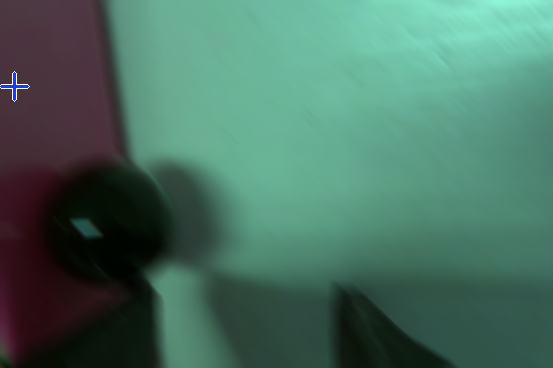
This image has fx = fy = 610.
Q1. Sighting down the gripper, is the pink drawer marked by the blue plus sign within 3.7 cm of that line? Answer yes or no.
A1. No.

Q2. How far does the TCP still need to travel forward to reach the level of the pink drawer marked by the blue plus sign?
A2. 2 cm.

